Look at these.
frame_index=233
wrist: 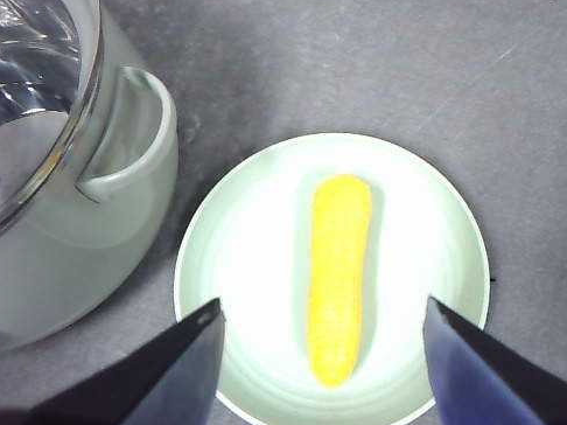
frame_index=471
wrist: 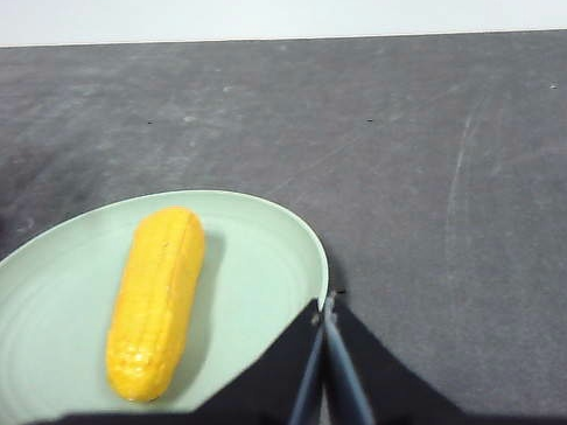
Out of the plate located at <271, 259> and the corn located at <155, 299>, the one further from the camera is the plate.
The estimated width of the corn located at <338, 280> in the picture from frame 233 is three centimetres.
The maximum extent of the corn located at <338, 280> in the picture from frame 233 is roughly thirteen centimetres.
